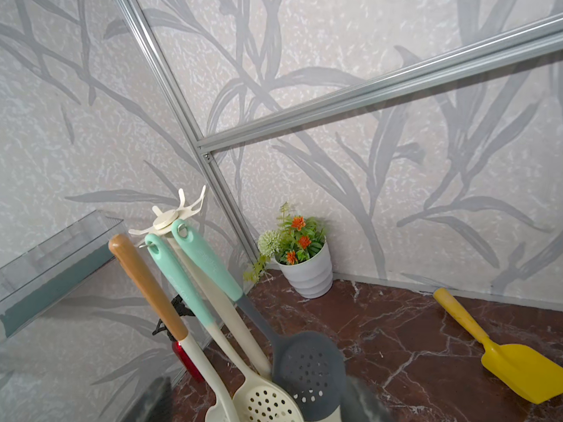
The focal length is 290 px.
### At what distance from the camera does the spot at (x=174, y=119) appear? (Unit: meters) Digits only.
0.75

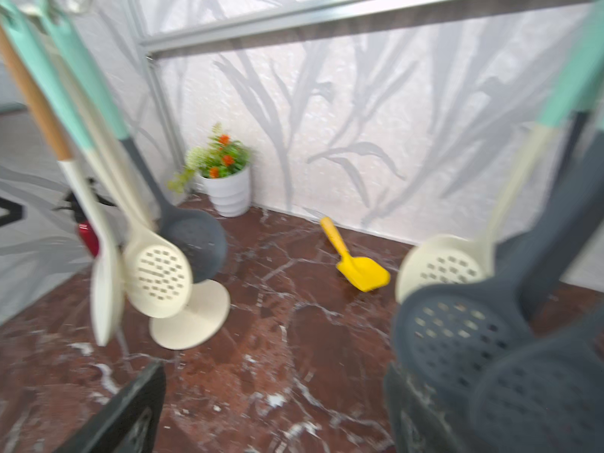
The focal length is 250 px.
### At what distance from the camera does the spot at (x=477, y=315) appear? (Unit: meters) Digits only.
0.23

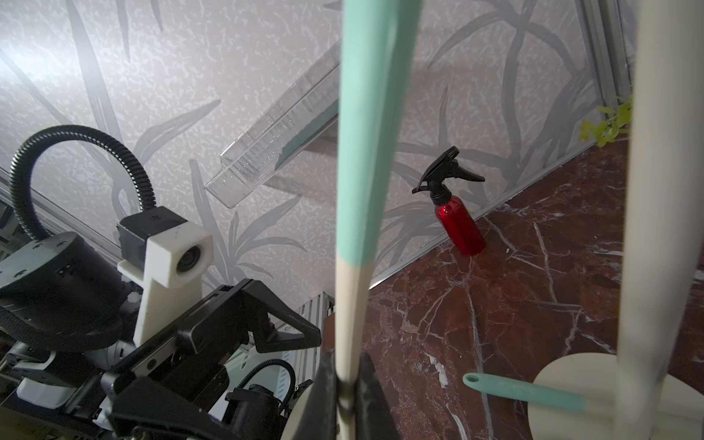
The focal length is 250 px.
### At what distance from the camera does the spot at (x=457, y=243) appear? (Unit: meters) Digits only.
0.45

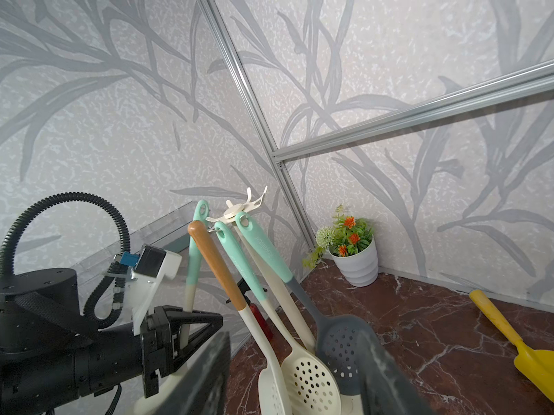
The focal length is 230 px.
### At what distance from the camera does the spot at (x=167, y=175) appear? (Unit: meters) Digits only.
0.65

